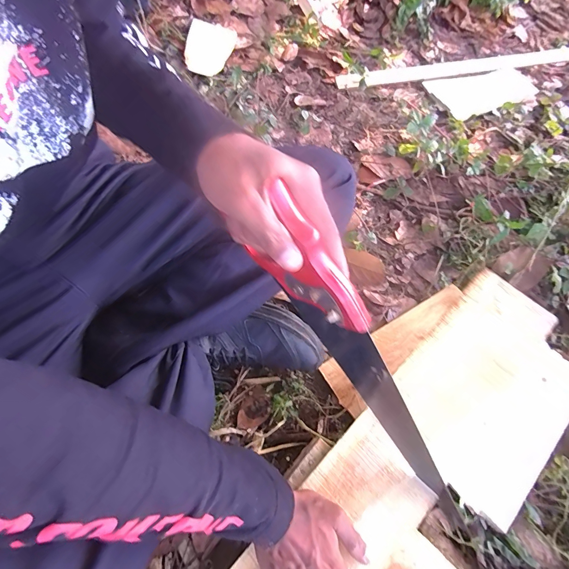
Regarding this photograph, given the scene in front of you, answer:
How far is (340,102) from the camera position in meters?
0.881

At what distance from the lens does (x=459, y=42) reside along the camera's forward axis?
3.570 ft

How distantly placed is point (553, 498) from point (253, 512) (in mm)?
426

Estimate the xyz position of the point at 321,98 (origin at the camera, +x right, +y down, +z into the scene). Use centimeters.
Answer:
(9.8, -49.4, 88.7)

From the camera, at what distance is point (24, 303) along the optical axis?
1.102 feet

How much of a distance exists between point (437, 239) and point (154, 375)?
1.890ft

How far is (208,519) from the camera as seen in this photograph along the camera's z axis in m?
0.287

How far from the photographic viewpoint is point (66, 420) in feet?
0.672

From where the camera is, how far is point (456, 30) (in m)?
1.114

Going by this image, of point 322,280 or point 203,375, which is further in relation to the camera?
point 203,375

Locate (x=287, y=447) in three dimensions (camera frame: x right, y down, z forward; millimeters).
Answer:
(5, 233, 478)

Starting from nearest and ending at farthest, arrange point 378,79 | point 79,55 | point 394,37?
1. point 79,55
2. point 378,79
3. point 394,37

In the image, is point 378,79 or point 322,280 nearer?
point 322,280

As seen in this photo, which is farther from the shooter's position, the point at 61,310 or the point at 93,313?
the point at 93,313

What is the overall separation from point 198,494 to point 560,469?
1.634 ft

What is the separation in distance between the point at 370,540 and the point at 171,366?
0.304m

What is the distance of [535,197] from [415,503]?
0.690 meters

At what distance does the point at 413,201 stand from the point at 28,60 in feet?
2.210

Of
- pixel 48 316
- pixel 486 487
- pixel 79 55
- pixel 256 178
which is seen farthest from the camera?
pixel 486 487

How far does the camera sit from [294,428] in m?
0.492

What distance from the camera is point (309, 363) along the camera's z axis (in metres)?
0.480

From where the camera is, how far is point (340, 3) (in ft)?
3.581

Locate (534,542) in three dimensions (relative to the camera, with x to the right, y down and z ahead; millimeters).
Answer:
(320, 331, 430)
